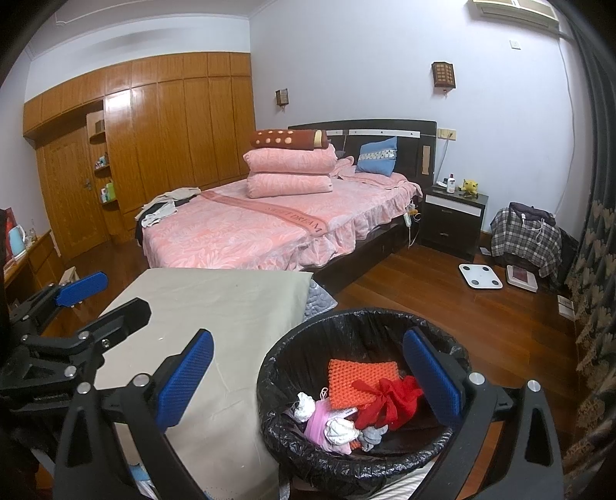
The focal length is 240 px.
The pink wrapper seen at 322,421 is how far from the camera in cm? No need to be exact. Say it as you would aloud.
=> Thirty-seven centimetres.
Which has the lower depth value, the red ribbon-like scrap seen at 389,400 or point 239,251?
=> The red ribbon-like scrap seen at 389,400.
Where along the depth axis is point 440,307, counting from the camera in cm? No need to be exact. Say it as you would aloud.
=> One hundred sixteen centimetres.
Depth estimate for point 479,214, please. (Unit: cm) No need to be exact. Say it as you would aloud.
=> One hundred thirty-two centimetres.
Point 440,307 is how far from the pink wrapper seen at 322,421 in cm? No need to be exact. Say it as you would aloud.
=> One hundred six centimetres.
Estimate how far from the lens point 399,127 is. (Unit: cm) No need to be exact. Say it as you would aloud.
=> One hundred eighty-one centimetres.
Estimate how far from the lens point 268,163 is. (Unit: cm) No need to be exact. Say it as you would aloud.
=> One hundred forty-six centimetres.
